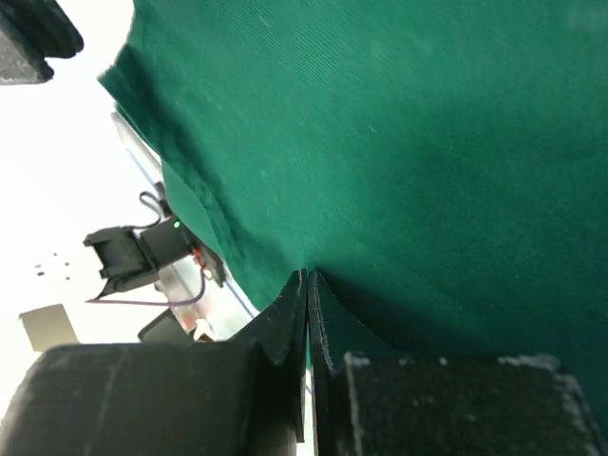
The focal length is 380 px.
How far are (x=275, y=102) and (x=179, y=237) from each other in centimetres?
47.0

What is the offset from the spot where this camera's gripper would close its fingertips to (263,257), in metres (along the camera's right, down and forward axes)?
(-0.021, -0.007, 0.026)

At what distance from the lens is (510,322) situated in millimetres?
98

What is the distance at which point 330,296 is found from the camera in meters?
0.114

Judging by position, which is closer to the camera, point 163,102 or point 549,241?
point 549,241

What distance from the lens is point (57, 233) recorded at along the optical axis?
75.8 centimetres

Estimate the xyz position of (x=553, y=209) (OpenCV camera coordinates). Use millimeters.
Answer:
(50, -5, 77)

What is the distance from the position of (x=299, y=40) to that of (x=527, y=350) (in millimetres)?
104

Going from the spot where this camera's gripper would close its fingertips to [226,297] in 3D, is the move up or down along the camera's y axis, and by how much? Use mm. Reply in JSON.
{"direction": "down", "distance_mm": 86}

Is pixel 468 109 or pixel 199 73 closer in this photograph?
pixel 468 109

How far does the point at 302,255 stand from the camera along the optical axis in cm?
14.9

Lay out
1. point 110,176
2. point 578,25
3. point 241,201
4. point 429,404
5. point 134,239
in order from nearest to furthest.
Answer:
point 429,404, point 578,25, point 241,201, point 134,239, point 110,176

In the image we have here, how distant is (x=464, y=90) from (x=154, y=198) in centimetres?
63.2

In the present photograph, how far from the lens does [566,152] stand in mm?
70

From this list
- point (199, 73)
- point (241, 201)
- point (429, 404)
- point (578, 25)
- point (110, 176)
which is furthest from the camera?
point (110, 176)

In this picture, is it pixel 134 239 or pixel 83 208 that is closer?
pixel 134 239

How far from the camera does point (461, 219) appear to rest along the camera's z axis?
93mm

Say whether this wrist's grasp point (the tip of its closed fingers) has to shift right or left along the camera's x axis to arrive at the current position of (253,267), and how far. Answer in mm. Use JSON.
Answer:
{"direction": "left", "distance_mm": 28}

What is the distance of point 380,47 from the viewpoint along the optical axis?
86 millimetres

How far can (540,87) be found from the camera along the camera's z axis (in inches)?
2.69

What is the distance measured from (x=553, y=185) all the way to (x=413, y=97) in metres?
0.035

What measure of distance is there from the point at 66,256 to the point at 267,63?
43.9 cm

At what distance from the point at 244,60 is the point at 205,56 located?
0.071 ft

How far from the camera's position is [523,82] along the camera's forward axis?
7.0 cm

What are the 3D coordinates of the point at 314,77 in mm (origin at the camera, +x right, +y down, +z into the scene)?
(1, -44, 104)

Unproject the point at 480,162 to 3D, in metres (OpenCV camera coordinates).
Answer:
(0.037, -0.016, 0.082)

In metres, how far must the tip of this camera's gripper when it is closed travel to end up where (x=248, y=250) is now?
0.047
